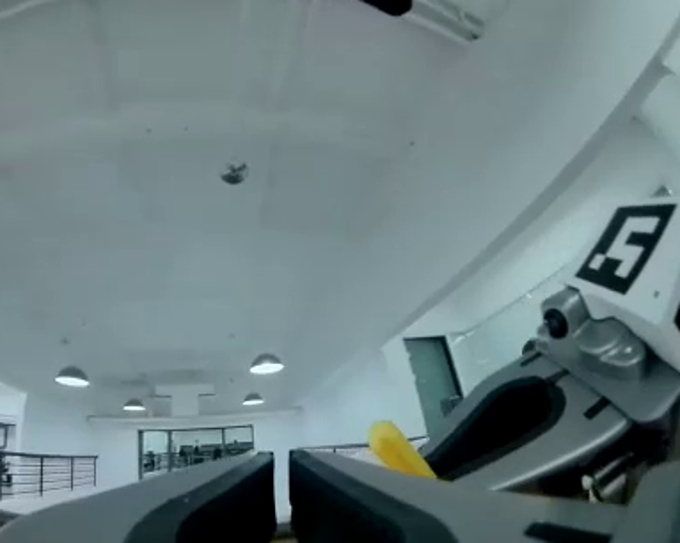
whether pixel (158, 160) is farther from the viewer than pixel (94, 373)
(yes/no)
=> no
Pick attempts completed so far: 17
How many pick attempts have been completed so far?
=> 17 pick attempts
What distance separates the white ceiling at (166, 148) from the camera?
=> In this image, the depth of the white ceiling at (166, 148) is roughly 6.4 ft.
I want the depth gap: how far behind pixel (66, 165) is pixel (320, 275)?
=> Along the optical axis, pixel (320, 275) is offset behind pixel (66, 165) by 6.9 ft.
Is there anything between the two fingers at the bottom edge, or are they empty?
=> They look empty
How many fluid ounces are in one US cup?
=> 8 fluid ounces
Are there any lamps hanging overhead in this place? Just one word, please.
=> Yes
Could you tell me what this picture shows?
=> It looks up from between gripper fingers into a big white room with hanging lamps and railings, with another grey robotic gripper and a yellow object on the right.
